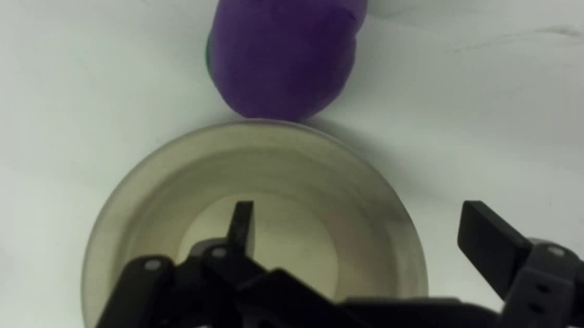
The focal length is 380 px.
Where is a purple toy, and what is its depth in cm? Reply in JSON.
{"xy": [287, 25], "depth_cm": 14.5}
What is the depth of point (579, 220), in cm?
21.4
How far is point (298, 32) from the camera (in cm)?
14.5
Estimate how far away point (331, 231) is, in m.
0.207
